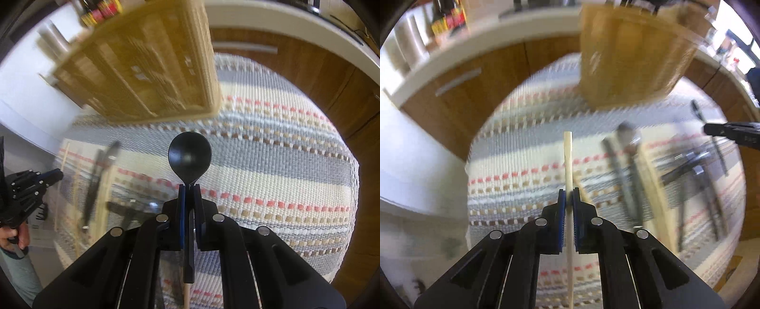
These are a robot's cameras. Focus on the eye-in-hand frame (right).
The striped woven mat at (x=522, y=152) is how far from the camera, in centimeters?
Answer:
17.8 cm.
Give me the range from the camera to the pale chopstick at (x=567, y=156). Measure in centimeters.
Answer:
12.9 cm.
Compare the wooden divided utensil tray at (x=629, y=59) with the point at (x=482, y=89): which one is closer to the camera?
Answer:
The wooden divided utensil tray at (x=629, y=59).
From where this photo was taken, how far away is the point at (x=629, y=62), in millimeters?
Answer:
124 mm.
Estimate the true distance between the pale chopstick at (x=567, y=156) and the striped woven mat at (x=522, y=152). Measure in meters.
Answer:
0.076 m.
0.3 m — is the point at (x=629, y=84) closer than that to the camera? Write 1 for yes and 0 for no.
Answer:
1
